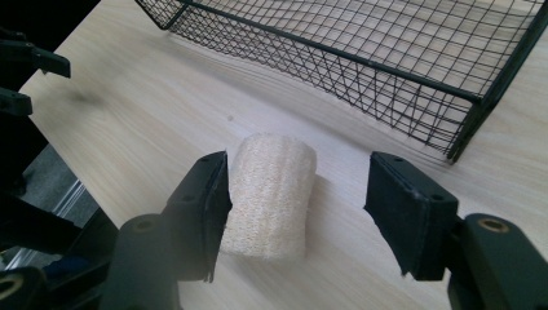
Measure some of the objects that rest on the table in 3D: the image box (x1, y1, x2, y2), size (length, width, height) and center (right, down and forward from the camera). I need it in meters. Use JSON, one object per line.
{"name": "beige loofah sponge", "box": [221, 134, 317, 261], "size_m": [0.076, 0.048, 0.064], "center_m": [0.003, 0.032, 0.192]}

